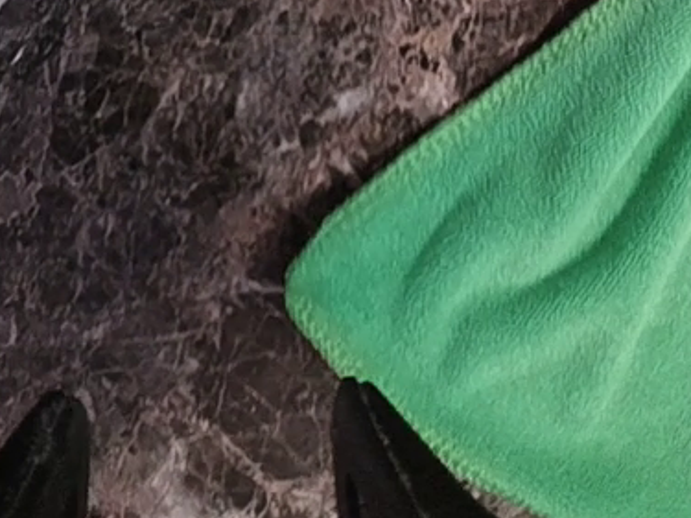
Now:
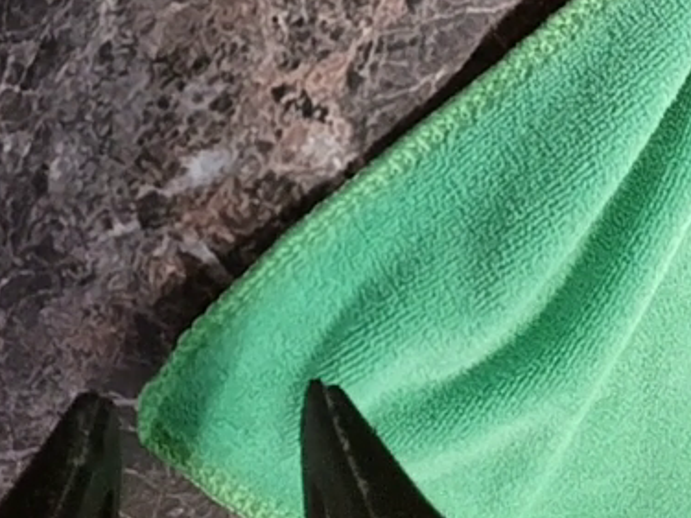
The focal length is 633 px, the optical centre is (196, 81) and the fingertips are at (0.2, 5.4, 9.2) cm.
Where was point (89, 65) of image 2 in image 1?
[271, 26]
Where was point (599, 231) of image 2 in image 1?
[647, 168]
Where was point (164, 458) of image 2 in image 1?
[302, 328]
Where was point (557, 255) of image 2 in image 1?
[604, 174]
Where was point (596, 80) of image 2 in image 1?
[632, 41]
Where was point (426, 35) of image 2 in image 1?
[511, 13]
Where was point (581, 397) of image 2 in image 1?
[632, 307]
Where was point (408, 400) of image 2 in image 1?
[493, 300]
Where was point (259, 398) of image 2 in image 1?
[378, 287]
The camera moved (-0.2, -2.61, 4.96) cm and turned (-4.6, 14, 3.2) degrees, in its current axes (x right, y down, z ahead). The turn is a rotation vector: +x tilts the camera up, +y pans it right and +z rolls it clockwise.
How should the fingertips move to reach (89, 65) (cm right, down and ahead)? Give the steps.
Match in image 1: (271, 26)
Lens distortion: small
Corrected for the turn = (271, 26) rotated by (4.6, -14, -3.2) degrees = (111, -26)
Shift in y = -26 − 65 = -91 px
Pixels from centre = -26 − 81 = -107 px
Depth = (focal length × move down − pixels from centre × move ahead) / shift = (633 × (-2.61) − (-107) × 4.96) / (-91) = (-1652.13 − (-530.72)) / (-91) = -1121.41 / (-91) = 12.3 cm
Right of the camera = (x − centre x) × depth / focal length = (89 − 196) × 12.3 / 633 = -2.1 cm
Down from the camera = (y − centre y) × depth / focal length = (65 − 81) × 12.3 / 633 = -0.3 cm
From the fingertips = (right, down, depth) − fingertips = (-2.1, -0.3, 12.3) − (0.2, 5.4, 9.2) = (-2.3, -5.7, 3.1) cm
Between the fingers? no
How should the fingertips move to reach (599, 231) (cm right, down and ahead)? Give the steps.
Match in image 1: (647, 168)
Lens distortion: too large to triangulate
Estimated depth ≈ 11.1 cm
Right of the camera ≈ 8.4 cm
Down from the camera ≈ 3.1 cm
From the fingertips = (right, down, depth) − fingertips = (8.4, 3.1, 11.1) − (0.2, 5.4, 9.2) = (8.2, -2.3, 1.9) cm
Between the fingers? no
